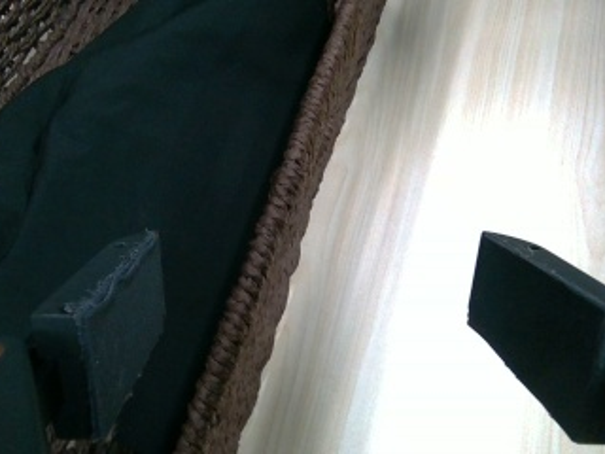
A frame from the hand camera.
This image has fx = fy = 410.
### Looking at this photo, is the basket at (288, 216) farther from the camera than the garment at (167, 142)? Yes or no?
no

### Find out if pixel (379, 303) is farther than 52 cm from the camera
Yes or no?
no

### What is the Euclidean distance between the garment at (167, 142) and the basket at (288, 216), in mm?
123 mm

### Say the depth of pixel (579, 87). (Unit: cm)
30.0 cm

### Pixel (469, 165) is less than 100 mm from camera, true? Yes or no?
no

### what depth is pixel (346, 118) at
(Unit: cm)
29.6 cm

